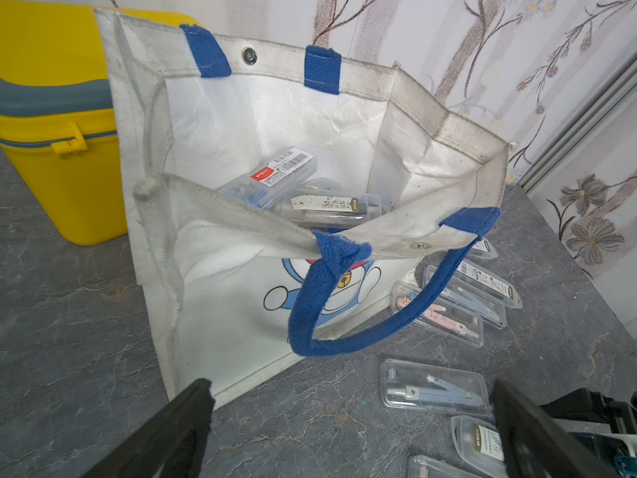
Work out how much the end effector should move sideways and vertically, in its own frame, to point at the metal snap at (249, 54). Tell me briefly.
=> The gripper should go 10.0 cm left and 11.3 cm up.
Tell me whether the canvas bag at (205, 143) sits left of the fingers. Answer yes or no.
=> yes
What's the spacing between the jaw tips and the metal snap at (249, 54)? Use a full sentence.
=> The straight-line distance between the gripper tips and the metal snap at (249, 54) is 29.6 cm.
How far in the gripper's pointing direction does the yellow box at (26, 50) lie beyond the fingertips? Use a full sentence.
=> The approach depth from the fingertips to the yellow box is about 18.1 cm.
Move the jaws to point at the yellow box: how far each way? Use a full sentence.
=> Aiming the tool tip at the yellow box without moving forward requires 24.3 cm left and 10.9 cm up.
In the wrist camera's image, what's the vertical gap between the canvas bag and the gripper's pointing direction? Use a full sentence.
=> In the tool frame, the canvas bag's up/down displacement from the approach line is 4.7 cm up.
